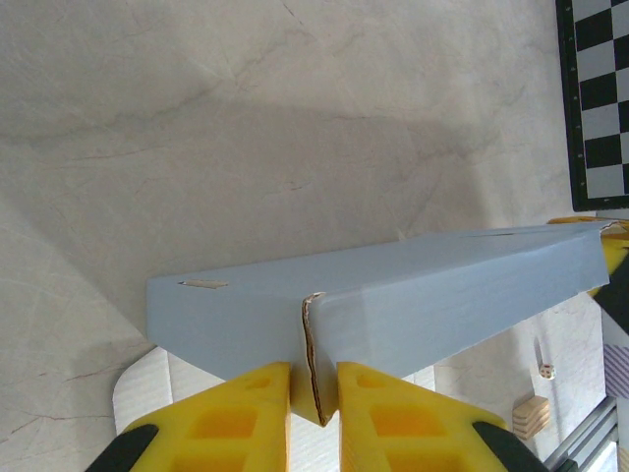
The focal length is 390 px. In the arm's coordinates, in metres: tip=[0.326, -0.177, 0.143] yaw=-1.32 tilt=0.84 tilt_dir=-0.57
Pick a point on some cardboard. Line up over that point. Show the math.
Cardboard: at (394, 307)
Where the gripper would land: (312, 383)
Offset right in the image ≈ 0.023 m
Offset up in the image ≈ 0.017 m
Image right, in the arm's axes = (cos(yaw), sin(yaw)) = (cos(-1.32), sin(-1.32)) = (0.248, -0.969)
Image up, in the arm's axes = (-sin(yaw), cos(yaw)) = (0.969, 0.248)
Move = offset right · image right + offset up · image up = 0.023 · (0.248, -0.969) + 0.017 · (0.969, 0.248) = (0.022, -0.018) m
Target = tip + move = (0.326, -0.177) + (0.022, -0.018) = (0.348, -0.195) m
Length of the move = √(0.022² + (-0.018)²) = 0.028 m
Lined up already (within 0.02 m)? 0.028 ≥ 0.02, so no
